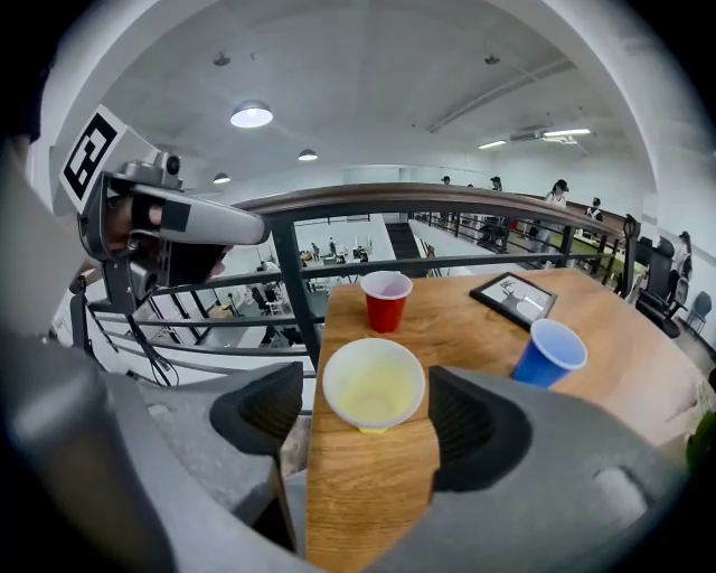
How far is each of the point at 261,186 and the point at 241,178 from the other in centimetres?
71.3

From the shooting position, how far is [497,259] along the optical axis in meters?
0.536

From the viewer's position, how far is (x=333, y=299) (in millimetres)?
350

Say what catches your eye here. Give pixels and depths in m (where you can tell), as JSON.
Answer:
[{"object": "wooden table", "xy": [369, 505]}, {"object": "red cup", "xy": [385, 300], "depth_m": 0.217}, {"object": "blue cup", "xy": [548, 353]}, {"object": "pale yellow cup", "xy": [374, 385]}]

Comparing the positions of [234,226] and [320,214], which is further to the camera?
[320,214]

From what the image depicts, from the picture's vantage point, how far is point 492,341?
0.719ft

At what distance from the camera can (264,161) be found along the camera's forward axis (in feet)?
13.149

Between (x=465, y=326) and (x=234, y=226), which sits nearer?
(x=234, y=226)

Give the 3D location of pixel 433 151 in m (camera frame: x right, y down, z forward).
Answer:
(2.364, -4.295, 4.494)

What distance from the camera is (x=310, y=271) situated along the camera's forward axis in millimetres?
516

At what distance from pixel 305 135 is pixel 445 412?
580.9 centimetres

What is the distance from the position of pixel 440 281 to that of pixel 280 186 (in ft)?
19.532

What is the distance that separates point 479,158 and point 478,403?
763.7cm

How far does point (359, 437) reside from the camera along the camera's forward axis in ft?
0.440

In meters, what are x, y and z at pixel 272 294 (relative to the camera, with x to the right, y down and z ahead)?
(-2.559, 0.359, 4.530)

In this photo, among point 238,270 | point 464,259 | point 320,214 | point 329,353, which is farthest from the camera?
point 238,270

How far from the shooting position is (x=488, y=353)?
0.203 meters

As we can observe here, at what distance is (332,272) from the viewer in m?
0.521
